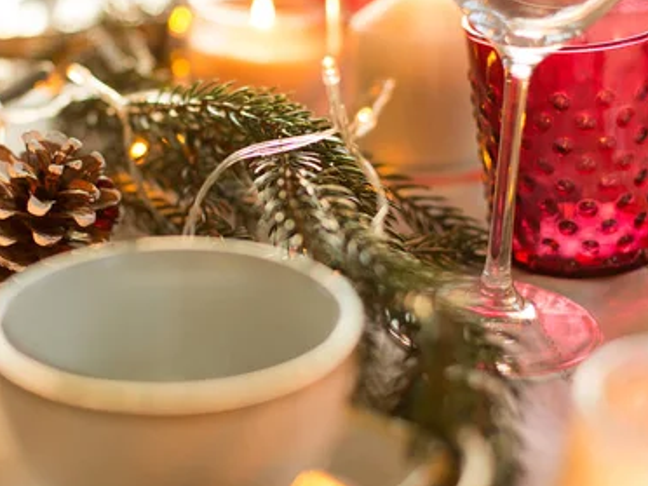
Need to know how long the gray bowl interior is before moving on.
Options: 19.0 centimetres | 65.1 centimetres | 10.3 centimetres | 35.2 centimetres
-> 10.3 centimetres
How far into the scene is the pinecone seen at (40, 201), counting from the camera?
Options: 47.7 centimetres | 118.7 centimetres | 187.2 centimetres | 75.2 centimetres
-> 75.2 centimetres
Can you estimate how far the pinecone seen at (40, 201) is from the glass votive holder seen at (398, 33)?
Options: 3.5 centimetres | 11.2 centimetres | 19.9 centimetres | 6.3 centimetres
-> 19.9 centimetres
